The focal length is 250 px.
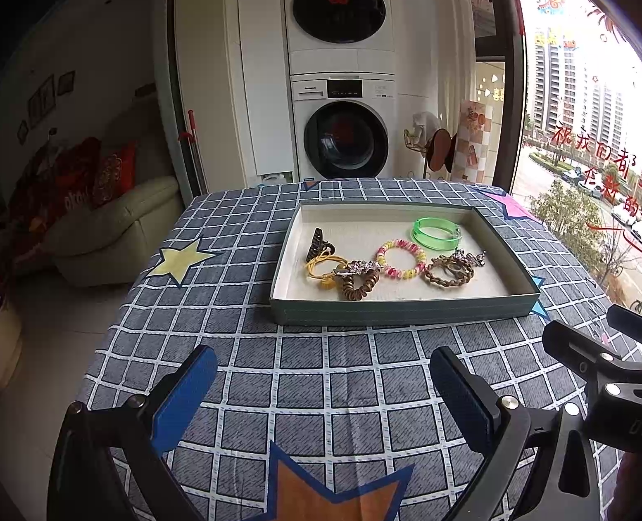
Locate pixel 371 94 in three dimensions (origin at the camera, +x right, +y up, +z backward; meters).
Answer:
(0.282, 0.942, -1.202)

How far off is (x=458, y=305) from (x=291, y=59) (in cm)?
146.5

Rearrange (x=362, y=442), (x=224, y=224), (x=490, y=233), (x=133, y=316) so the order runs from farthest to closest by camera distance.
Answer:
(x=224, y=224) → (x=490, y=233) → (x=133, y=316) → (x=362, y=442)

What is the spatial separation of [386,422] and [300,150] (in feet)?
4.889

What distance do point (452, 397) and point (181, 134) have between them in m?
1.319

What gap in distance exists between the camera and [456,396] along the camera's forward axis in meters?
0.075

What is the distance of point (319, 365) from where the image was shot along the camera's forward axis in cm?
20.6

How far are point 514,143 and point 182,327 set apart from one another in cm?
146.3

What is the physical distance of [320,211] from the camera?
1.285 ft

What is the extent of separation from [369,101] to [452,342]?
4.665ft

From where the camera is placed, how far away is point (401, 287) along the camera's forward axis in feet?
0.891

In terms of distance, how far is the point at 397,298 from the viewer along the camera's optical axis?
259mm

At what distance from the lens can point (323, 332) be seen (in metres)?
0.234

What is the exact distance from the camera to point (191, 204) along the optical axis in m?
0.528

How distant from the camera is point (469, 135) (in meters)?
0.916

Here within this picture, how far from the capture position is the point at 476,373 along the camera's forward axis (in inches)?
7.02

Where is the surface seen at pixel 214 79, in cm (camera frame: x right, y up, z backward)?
(-48.7, 83.9, -87.7)

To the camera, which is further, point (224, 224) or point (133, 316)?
point (224, 224)

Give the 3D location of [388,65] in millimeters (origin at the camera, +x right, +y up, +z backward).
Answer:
(376, 1114, -1093)

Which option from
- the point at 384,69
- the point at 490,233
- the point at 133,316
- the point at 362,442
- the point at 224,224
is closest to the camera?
the point at 362,442

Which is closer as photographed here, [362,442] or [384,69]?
[362,442]

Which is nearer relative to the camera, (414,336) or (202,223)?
(414,336)

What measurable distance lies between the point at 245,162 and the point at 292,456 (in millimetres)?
1316
